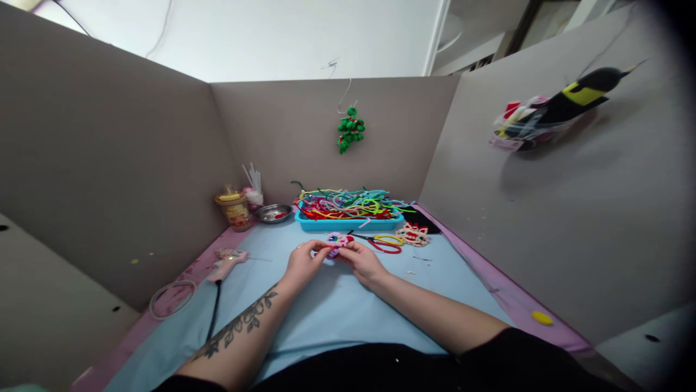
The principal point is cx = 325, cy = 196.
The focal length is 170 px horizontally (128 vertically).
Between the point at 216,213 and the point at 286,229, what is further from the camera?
the point at 286,229

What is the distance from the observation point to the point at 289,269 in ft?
1.097

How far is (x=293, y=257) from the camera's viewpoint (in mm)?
354

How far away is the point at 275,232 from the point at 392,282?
41.9 cm

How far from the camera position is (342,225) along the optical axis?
0.592m

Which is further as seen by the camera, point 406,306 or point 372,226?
point 372,226

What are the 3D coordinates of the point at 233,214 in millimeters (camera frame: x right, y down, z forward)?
(-301, 78, 557)

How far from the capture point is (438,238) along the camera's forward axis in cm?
54.7

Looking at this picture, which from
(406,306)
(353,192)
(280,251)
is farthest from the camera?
(353,192)

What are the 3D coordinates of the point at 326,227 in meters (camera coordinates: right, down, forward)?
(0.002, 0.148, 0.599)

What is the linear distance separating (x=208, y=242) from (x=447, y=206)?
2.620ft

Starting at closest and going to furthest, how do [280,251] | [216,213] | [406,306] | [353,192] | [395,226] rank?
[406,306] → [280,251] → [216,213] → [395,226] → [353,192]

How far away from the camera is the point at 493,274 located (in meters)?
0.409

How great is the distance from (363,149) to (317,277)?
0.598 m

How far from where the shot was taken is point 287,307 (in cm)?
30.8

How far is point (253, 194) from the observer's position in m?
0.680

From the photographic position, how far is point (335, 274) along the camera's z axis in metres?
0.415

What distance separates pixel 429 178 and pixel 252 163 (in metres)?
0.722

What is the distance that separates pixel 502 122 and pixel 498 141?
1.81 inches

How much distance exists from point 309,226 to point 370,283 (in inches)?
12.14

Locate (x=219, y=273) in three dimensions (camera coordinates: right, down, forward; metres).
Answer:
(-0.255, 0.245, 0.408)

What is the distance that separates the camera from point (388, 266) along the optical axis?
43.8 cm

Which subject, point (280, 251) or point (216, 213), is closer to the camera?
point (280, 251)
